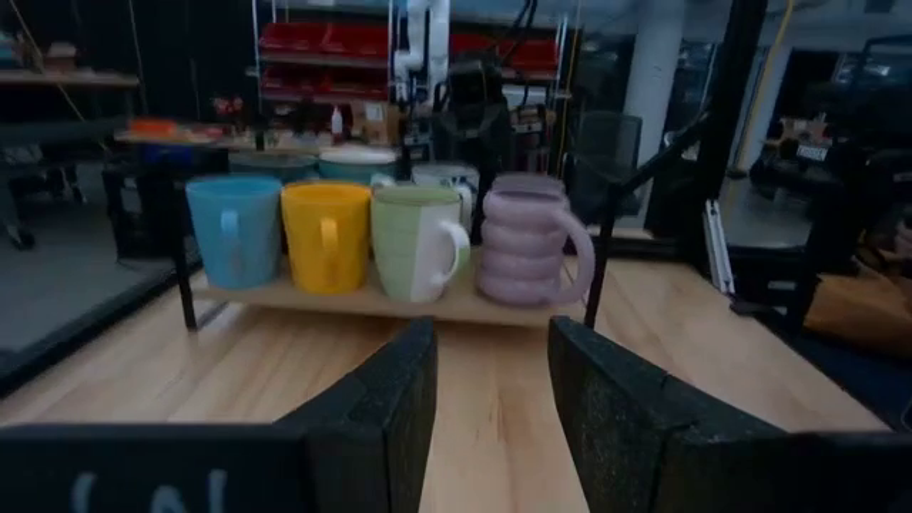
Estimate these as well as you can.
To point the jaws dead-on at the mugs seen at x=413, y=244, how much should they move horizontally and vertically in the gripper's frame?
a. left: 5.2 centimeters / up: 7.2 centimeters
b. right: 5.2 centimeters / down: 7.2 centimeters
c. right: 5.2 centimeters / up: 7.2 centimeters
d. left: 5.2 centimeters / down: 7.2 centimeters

d.

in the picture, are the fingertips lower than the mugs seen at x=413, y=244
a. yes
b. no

a.

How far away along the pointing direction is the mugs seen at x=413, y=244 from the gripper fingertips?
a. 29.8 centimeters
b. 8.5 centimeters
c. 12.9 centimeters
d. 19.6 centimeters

a.

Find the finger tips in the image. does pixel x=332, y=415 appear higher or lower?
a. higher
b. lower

b.

